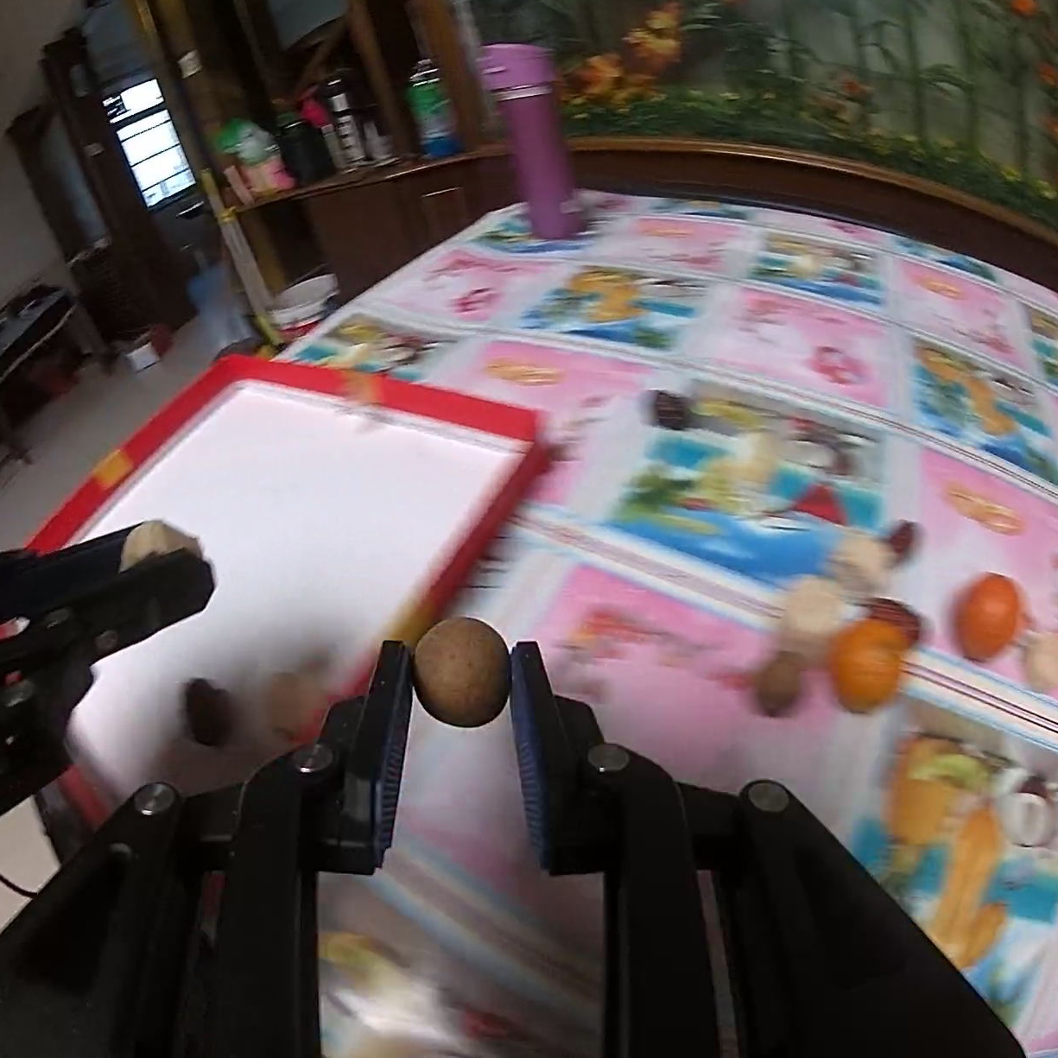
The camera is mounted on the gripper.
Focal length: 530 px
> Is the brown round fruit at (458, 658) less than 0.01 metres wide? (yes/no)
No.
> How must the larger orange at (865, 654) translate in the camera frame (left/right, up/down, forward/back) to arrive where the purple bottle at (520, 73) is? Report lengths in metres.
Left 0.074 metres, then up 0.464 metres, then forward 0.237 metres.
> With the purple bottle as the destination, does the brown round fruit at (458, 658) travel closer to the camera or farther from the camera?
Farther.
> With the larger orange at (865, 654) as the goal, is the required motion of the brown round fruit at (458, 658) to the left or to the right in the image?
Right.
